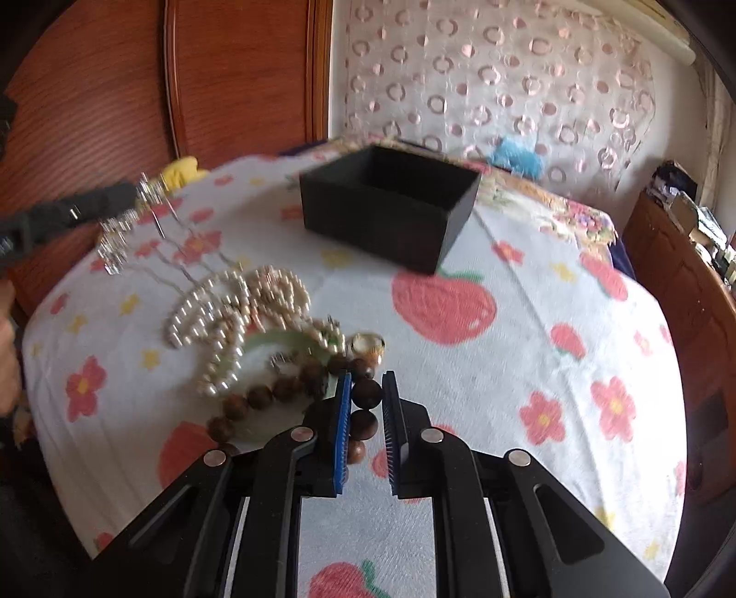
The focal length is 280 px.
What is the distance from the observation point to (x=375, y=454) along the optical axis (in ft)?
0.417

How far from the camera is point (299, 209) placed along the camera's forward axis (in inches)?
10.99

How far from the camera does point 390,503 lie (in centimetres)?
11.0

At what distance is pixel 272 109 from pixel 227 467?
1.271 metres

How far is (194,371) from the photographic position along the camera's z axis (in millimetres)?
149

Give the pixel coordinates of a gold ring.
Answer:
[368,343]

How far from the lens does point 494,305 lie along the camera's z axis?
19.8cm

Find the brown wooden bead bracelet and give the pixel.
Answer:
(365, 394)

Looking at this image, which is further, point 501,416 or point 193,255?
point 193,255

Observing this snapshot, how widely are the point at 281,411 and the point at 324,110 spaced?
243.0 centimetres

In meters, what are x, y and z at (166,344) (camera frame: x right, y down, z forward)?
(-0.139, 0.024, 0.160)

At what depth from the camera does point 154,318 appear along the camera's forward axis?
0.175 m

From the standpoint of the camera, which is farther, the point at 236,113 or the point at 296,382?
the point at 236,113

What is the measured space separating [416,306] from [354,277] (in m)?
0.051

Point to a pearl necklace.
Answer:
(235,313)

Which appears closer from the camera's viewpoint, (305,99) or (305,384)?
(305,384)

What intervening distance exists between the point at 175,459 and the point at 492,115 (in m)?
2.170

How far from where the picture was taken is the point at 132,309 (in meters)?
0.179

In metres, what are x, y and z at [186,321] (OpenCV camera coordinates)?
(-0.130, 0.008, 0.175)

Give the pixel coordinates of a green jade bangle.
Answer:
(271,340)

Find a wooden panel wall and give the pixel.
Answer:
(138,92)

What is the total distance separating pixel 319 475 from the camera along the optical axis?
6.6cm
